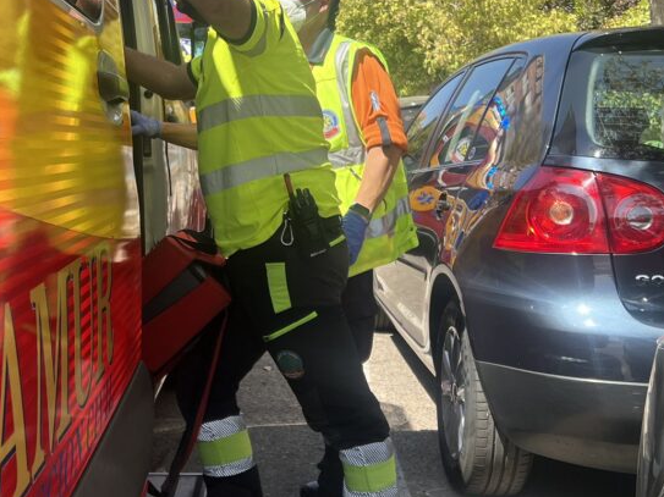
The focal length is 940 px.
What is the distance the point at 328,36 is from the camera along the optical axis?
10.9ft

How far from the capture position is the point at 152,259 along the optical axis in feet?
8.73

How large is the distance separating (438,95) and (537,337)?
2402mm

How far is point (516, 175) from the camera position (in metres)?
3.17

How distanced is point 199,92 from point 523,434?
1.51m

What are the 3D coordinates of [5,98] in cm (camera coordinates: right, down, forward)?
(-48, -22, 134)

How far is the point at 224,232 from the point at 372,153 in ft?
2.71

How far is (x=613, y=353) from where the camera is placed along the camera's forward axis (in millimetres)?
2881

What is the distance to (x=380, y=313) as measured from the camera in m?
5.91

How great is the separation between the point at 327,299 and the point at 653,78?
148 cm

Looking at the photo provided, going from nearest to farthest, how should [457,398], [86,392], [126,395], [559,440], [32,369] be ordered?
1. [32,369]
2. [86,392]
3. [126,395]
4. [559,440]
5. [457,398]

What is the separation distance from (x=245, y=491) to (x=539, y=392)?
96 cm

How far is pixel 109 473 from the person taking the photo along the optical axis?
191 cm

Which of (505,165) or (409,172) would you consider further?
(409,172)

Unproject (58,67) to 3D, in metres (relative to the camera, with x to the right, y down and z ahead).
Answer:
(-0.50, -0.33, 1.67)

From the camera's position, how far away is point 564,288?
116 inches

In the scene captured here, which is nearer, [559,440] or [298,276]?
[298,276]

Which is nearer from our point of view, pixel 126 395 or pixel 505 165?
pixel 126 395

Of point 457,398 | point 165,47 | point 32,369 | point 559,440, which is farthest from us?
point 165,47

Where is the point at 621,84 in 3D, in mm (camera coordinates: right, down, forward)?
(939, -537, 3143)

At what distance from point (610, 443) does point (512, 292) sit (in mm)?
530

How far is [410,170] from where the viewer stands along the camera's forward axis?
490cm

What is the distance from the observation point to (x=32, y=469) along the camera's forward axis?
4.57ft
